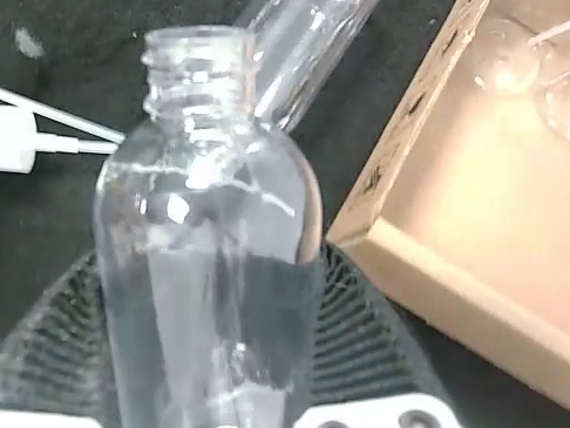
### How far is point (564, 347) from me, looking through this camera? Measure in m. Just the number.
0.159

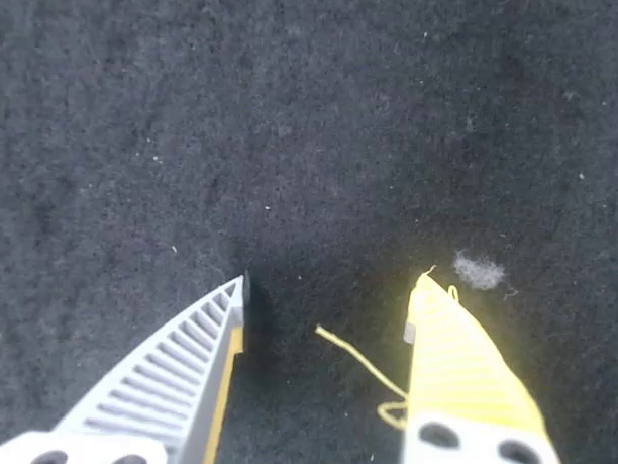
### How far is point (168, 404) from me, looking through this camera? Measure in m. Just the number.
0.080

